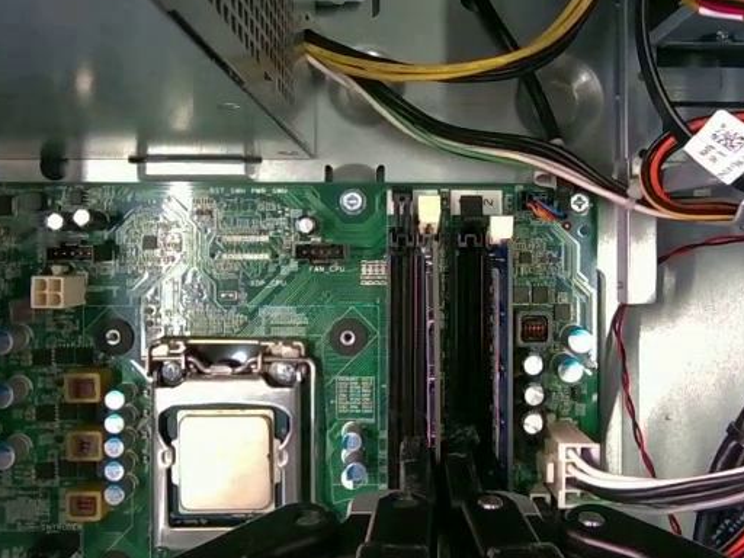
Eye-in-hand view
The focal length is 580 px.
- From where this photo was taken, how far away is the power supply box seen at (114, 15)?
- 2.7 inches, roughly.
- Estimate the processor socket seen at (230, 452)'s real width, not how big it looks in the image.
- Close to 1.2 inches.
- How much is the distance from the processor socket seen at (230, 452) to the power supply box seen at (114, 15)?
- Around 5.6 inches.
